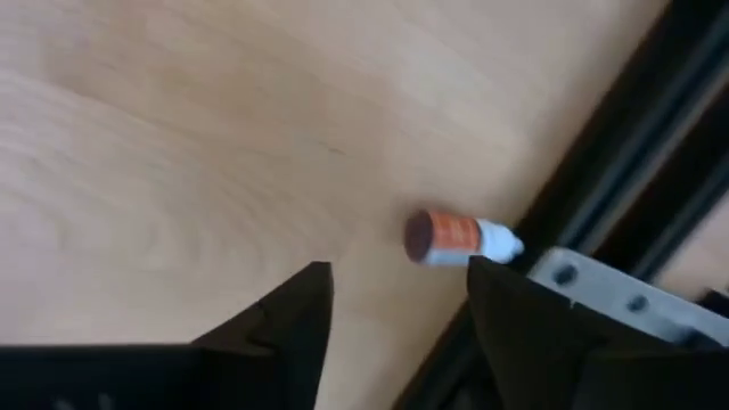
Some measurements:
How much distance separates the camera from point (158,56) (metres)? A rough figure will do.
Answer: 0.09
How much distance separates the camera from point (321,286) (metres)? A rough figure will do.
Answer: 0.08
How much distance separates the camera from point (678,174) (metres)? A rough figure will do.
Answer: 0.13
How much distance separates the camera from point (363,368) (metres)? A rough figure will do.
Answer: 0.15
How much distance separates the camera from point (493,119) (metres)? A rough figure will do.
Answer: 0.12
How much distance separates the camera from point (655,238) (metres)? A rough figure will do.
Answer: 0.13
